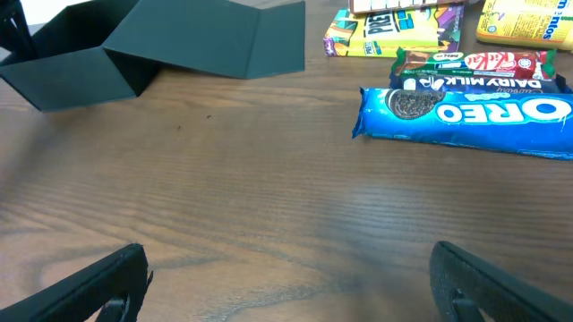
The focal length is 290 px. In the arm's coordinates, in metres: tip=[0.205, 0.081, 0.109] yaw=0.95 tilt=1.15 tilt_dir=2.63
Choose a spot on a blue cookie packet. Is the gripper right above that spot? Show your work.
Blue cookie packet: at (506, 122)
Going straight down, the gripper lands: below the image
Gap right in the image: about 0.148 m
Gap up in the image: about 0.127 m
Image right, in the arm's axes = (cos(yaw), sin(yaw)) = (cos(0.95), sin(0.95)) = (0.582, 0.813)
Image up, in the arm's axes = (-sin(yaw), cos(yaw)) = (-0.813, 0.582)
Move = gap right * image right + gap up * image up = 0.148 * (0.582, 0.813) + 0.127 * (-0.813, 0.582) = (-0.017, 0.194) m
New position = tip + move = (0.205, 0.081) + (-0.017, 0.194) = (0.188, 0.275) m
Length of the move = sqrt((-0.017)^2 + 0.194^2) = 0.195 m
Lined up (within 0.02 m)? 0.195 >= 0.02, so no
